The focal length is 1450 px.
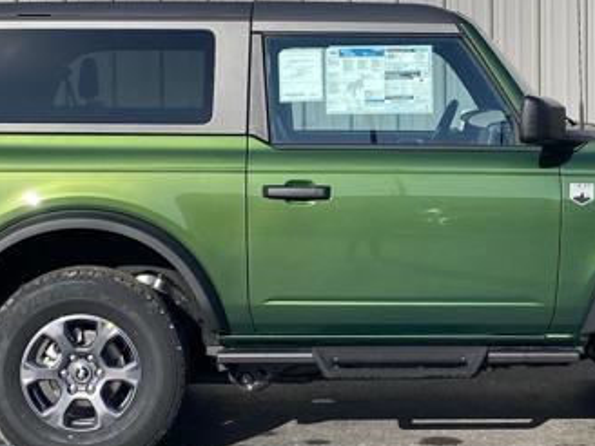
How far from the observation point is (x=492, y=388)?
7.78 metres

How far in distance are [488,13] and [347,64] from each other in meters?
3.92

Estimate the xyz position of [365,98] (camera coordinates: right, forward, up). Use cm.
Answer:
(29, 624, 53)

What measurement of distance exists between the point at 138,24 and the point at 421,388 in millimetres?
2667

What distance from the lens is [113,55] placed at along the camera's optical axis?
6296mm

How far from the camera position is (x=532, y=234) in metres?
6.10

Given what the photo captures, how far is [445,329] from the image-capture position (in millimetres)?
6198

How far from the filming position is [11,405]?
6080 millimetres

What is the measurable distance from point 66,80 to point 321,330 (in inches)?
60.6

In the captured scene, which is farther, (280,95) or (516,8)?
(516,8)

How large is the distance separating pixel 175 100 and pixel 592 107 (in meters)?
4.47

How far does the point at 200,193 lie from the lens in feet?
20.1

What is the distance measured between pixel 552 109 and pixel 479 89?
40cm

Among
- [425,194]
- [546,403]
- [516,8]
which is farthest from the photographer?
[516,8]

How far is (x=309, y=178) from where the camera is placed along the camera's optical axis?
6.09 m

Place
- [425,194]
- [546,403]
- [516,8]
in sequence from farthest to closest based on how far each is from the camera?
[516,8] > [546,403] > [425,194]

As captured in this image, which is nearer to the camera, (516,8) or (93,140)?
(93,140)

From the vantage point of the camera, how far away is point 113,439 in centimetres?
606

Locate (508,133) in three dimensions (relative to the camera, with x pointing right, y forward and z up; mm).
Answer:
(904, 6183, 384)

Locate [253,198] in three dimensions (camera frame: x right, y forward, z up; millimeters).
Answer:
(-186, 6102, 103)

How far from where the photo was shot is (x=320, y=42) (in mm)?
6286

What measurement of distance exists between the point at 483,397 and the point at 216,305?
6.37 feet

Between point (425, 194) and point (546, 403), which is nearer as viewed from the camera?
point (425, 194)
